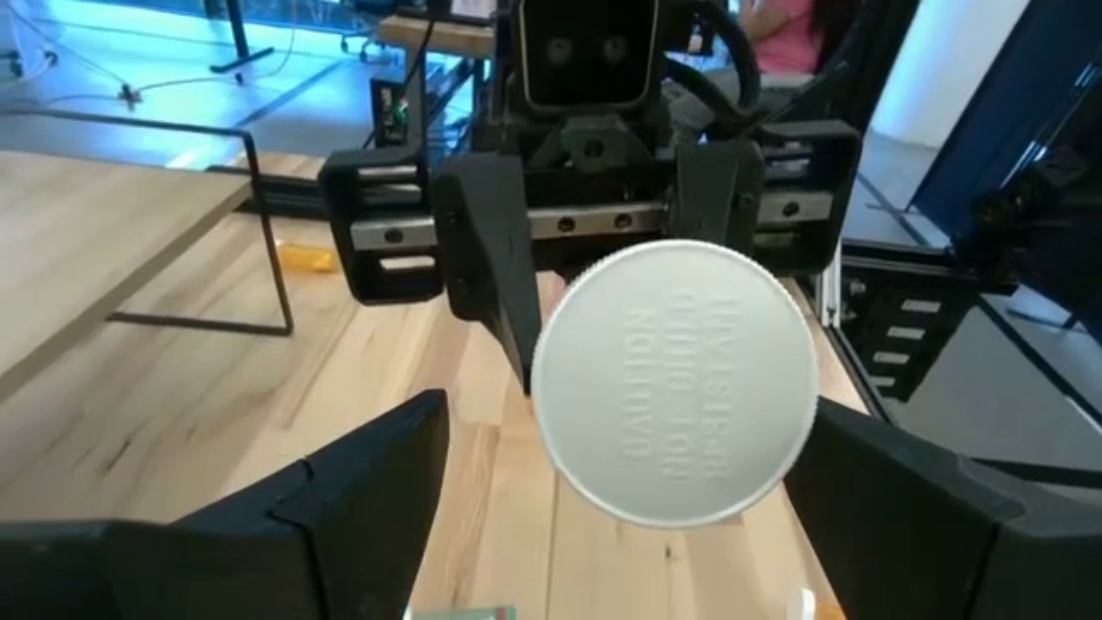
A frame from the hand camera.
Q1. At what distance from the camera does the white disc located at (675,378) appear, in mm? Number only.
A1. 83

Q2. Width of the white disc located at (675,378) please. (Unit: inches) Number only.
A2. 1.7

